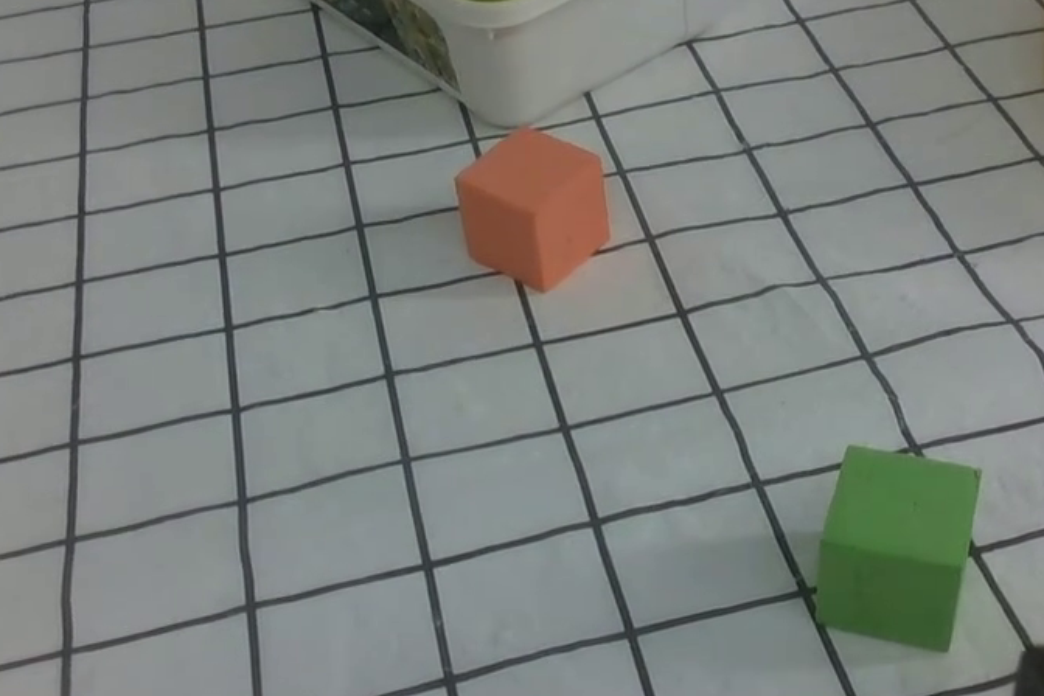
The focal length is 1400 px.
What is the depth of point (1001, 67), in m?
0.542
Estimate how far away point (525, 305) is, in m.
0.464
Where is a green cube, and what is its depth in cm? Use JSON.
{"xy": [900, 511], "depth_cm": 34.5}
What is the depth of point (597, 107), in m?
0.543
